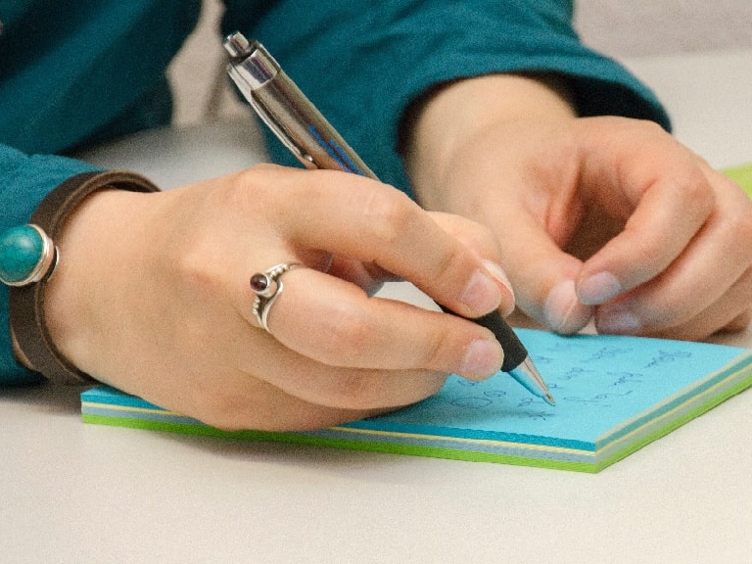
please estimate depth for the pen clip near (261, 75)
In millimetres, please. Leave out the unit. 426
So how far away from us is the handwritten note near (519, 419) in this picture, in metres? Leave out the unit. 0.446
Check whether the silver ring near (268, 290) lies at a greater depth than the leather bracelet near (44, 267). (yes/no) No
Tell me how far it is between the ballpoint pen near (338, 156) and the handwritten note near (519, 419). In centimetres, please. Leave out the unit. 8.0
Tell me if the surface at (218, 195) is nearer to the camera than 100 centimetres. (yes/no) Yes
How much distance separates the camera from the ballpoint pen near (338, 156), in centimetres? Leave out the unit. 44.6
